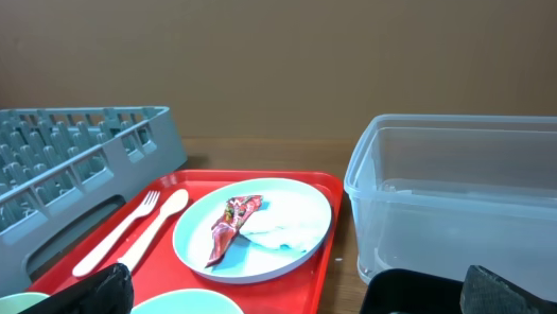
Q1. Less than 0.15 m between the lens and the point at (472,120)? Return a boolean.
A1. false

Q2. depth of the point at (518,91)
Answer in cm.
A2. 48.7 cm or so.

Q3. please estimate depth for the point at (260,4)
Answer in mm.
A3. 559 mm, roughly.

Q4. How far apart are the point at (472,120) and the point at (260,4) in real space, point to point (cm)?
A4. It comes to 37.2 cm.

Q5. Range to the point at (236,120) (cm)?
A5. Around 67.8 cm.

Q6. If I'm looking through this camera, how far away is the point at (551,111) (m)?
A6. That's 0.484 m.

